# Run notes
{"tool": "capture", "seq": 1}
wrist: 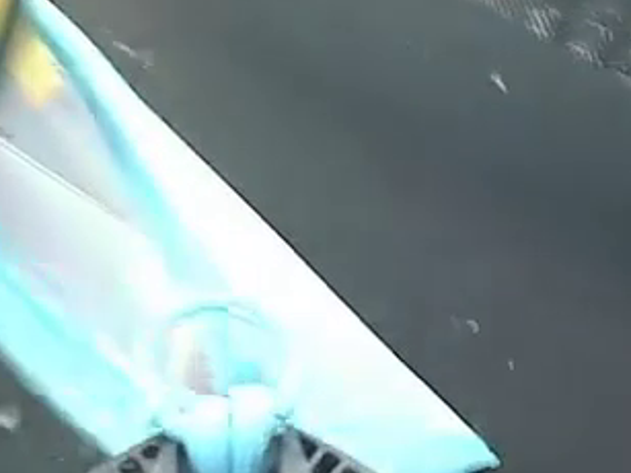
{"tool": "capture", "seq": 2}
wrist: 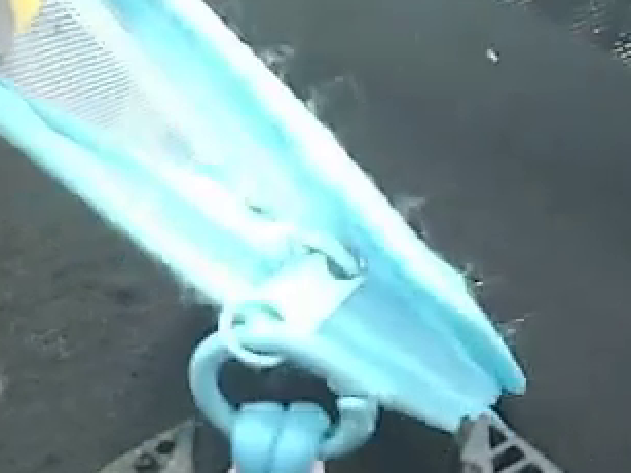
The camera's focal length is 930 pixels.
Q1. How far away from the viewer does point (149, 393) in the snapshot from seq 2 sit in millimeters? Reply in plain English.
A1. The camera sees point (149, 393) in the snapshot from seq 2 at a depth of 289 mm.

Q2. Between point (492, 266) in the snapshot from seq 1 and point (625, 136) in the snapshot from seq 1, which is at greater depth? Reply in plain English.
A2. In terms of distance to the camera, between point (492, 266) in the snapshot from seq 1 and point (625, 136) in the snapshot from seq 1 the larger belongs to point (625, 136) in the snapshot from seq 1.

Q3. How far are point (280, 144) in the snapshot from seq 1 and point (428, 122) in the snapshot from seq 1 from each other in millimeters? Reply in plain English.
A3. The real-world distance between point (280, 144) in the snapshot from seq 1 and point (428, 122) in the snapshot from seq 1 is approximately 74 mm.

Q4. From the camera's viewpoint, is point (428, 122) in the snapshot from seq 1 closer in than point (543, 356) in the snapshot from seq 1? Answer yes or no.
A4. no

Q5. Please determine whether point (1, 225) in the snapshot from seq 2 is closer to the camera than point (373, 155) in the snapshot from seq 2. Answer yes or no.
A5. yes

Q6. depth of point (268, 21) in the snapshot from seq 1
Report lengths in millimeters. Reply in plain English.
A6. Along the camera's viewing axis, point (268, 21) in the snapshot from seq 1 is 474 mm out.

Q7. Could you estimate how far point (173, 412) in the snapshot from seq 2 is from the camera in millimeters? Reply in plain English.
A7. The depth at point (173, 412) in the snapshot from seq 2 is 285 mm.

